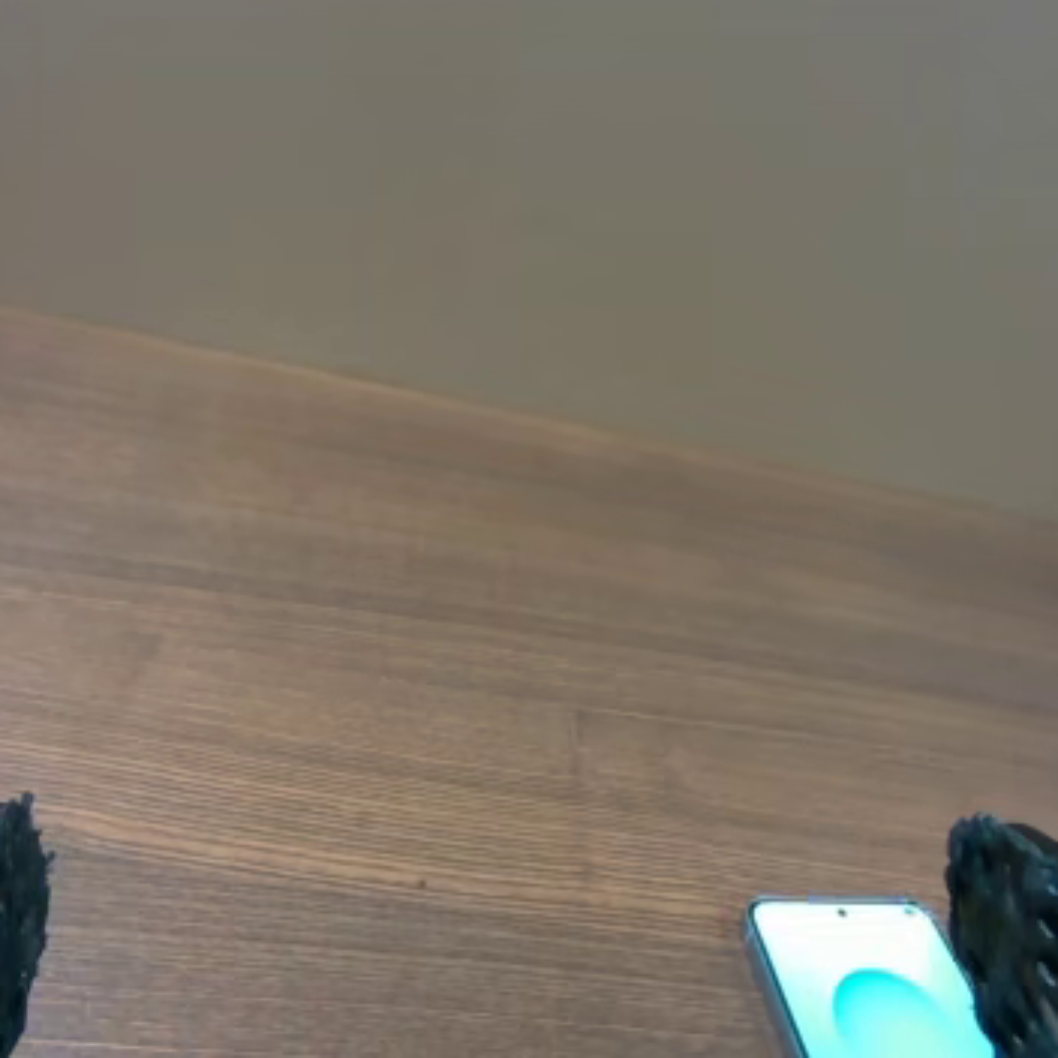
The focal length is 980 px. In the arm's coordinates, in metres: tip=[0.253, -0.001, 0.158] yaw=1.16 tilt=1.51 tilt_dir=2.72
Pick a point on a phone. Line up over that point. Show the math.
Phone: pixel (870, 996)
Where the gripper would land: below the image
Gap right in the image ≈ 0.148 m
Gap up in the image ≈ 0.119 m
Image right, in the arm's axes = (cos(yaw), sin(yaw)) = (cos(1.16), sin(1.16)) = (0.399, 0.917)
Image up, in the arm's axes = (-sin(yaw), cos(yaw)) = (-0.917, 0.399)
Move = gap right × image right + gap up × image up = 0.148 × (0.399, 0.917) + 0.119 × (-0.917, 0.399) = (-0.050, 0.183) m
New position = tip + move = (0.253, -0.001) + (-0.050, 0.183) = (0.203, 0.182) m
Distance to move = √((-0.050)² + 0.183²) = 0.190 m
Lined up before moving (within 0.02 m)? 0.190 ≥ 0.02, so no
